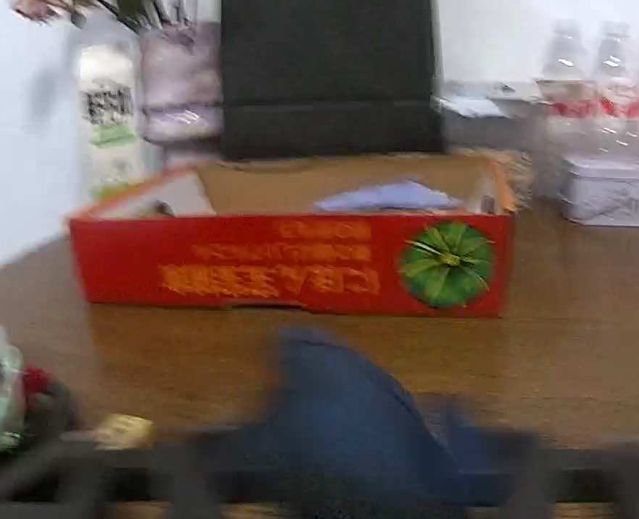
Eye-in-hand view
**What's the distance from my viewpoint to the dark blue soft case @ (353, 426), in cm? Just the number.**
10.4

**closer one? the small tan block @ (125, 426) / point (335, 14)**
small tan block @ (125, 426)

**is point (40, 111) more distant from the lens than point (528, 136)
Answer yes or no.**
yes

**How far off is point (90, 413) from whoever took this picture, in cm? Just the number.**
27.4

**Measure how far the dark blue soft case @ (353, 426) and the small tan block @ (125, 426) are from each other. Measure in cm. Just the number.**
17.5

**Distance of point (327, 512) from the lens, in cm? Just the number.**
9.2

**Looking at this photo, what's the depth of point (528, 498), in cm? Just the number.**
6.7

